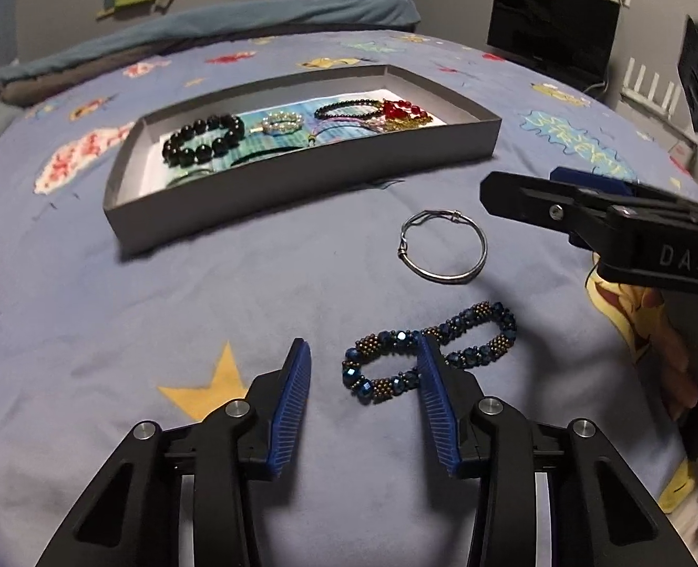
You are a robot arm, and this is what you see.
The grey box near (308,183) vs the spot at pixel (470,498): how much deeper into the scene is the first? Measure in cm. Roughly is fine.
10 cm.
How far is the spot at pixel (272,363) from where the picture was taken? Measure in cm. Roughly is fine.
12 cm.
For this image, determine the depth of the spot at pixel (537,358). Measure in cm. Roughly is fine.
12 cm.
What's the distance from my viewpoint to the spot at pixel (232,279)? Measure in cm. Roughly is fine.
15 cm.
